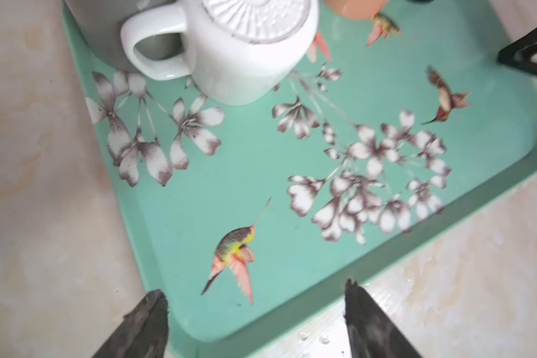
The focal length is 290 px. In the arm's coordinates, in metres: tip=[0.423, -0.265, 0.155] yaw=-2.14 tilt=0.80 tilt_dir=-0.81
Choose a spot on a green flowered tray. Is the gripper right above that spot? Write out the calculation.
Green flowered tray: at (239, 173)
Going straight down, the gripper lands at: (211, 269)
Gap right in the image ≈ 0.020 m
Gap up in the image ≈ 0.069 m
Image right, in the arm's axes = (cos(yaw), sin(yaw)) = (cos(-2.14), sin(-2.14)) = (-0.539, -0.842)
Image up, in the arm's axes = (-sin(yaw), cos(yaw)) = (0.842, -0.539)
Move = gap right * image right + gap up * image up = 0.020 * (-0.539, -0.842) + 0.069 * (0.842, -0.539) = (0.047, -0.054) m
Target = tip + move = (0.423, -0.265) + (0.047, -0.054) = (0.470, -0.319) m
Distance to move = sqrt(0.047^2 + (-0.054)^2) = 0.072 m
Lined up (within 0.02 m)? 0.072 >= 0.02, so no
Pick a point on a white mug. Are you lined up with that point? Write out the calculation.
White mug: at (247, 29)
Going straight down, the gripper lands at: (211, 269)
Gap right in the image ≈ 0.007 m
Gap up in the image ≈ 0.132 m
Image right, in the arm's axes = (cos(yaw), sin(yaw)) = (cos(-2.14), sin(-2.14)) = (-0.539, -0.842)
Image up, in the arm's axes = (-sin(yaw), cos(yaw)) = (0.842, -0.539)
Move = gap right * image right + gap up * image up = 0.007 * (-0.539, -0.842) + 0.132 * (0.842, -0.539) = (0.107, -0.077) m
Target = tip + move = (0.423, -0.265) + (0.107, -0.077) = (0.530, -0.342) m
Distance to move = sqrt(0.107^2 + (-0.077)^2) = 0.132 m
Lined up (within 0.02 m)? 0.132 >= 0.02, so no
